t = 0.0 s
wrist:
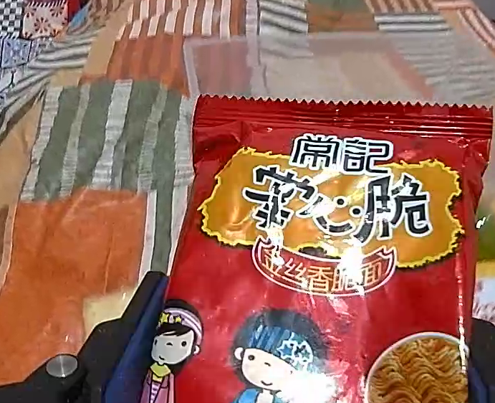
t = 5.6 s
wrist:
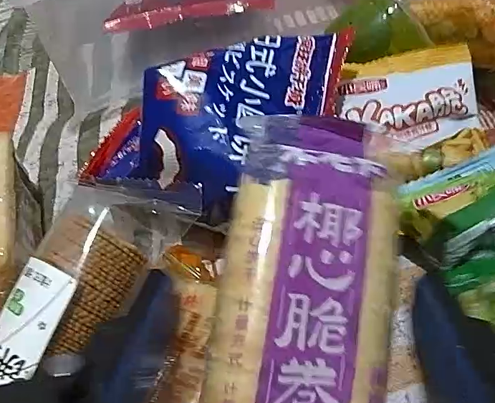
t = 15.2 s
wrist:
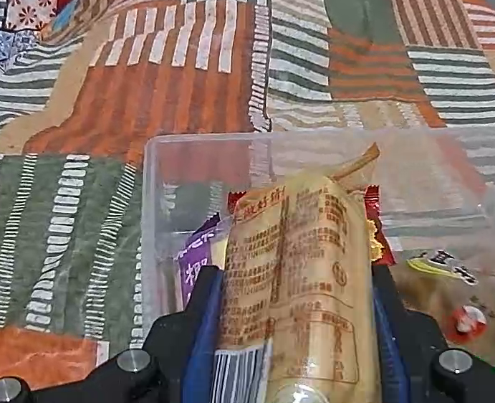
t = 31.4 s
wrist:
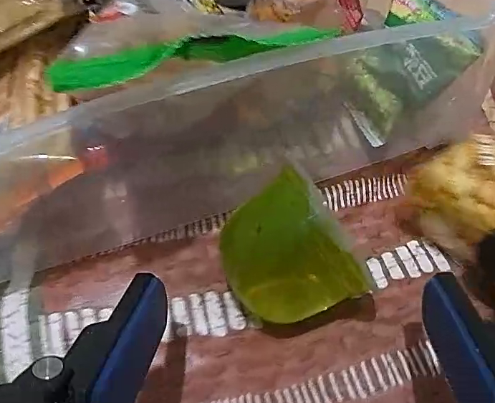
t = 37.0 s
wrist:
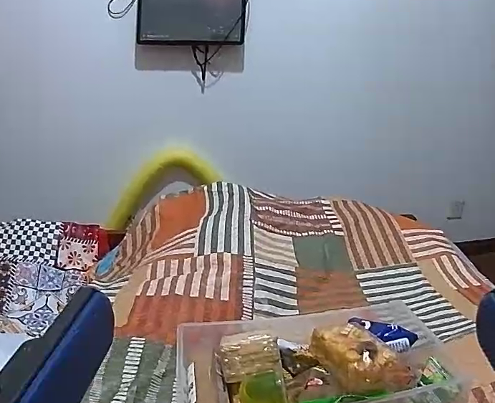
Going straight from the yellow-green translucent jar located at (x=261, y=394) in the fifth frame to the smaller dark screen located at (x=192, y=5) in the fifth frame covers one hundred forty-one centimetres.
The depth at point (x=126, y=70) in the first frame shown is forty-eight centimetres.
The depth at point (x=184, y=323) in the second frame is twelve centimetres.
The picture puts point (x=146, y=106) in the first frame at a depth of thirty-six centimetres.
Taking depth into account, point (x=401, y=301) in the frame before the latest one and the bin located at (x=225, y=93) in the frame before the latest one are nine centimetres apart.
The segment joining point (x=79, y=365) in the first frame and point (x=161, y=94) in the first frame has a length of thirty-two centimetres.
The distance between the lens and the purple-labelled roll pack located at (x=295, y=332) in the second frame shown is nine centimetres.
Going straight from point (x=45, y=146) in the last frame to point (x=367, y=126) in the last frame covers one hundred thirty-one centimetres.
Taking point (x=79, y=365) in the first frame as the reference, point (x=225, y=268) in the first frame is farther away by two centimetres.
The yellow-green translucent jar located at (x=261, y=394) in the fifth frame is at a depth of thirty-four centimetres.
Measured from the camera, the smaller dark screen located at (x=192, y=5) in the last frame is one hundred forty-five centimetres away.
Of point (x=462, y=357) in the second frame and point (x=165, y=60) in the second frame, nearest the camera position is point (x=462, y=357) in the second frame.
